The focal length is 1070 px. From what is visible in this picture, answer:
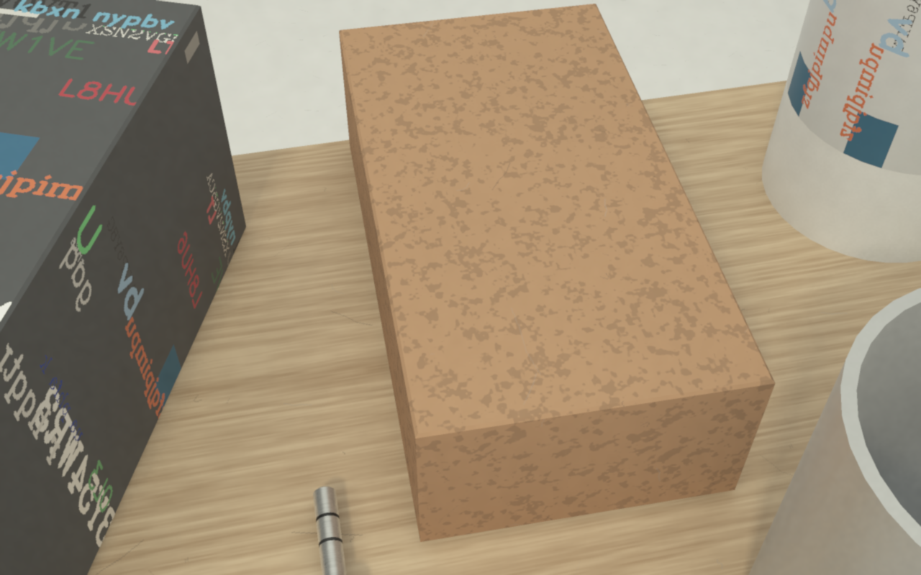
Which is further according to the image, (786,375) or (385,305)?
(786,375)

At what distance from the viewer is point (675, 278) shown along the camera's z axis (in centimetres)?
28.7

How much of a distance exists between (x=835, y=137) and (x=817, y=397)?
0.272 feet

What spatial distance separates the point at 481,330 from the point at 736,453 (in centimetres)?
7.8

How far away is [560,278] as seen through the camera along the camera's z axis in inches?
11.30

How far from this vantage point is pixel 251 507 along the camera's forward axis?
300 mm

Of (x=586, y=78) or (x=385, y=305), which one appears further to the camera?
(x=586, y=78)

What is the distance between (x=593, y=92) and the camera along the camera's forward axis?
13.39 inches

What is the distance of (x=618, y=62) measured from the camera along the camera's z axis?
350mm

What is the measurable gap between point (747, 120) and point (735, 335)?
0.164 meters

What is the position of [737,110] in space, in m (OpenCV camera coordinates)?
(0.108, -0.069, 0.417)

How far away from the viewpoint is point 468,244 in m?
0.295

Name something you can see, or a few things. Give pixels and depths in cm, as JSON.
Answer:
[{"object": "box", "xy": [540, 277], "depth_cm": 28.7}]

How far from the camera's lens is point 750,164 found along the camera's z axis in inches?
15.60

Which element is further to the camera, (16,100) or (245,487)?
(245,487)

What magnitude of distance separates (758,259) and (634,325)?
0.106 metres

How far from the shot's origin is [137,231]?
28.5cm

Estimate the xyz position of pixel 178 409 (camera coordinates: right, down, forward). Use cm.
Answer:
(-8.5, 3.7, 32.2)
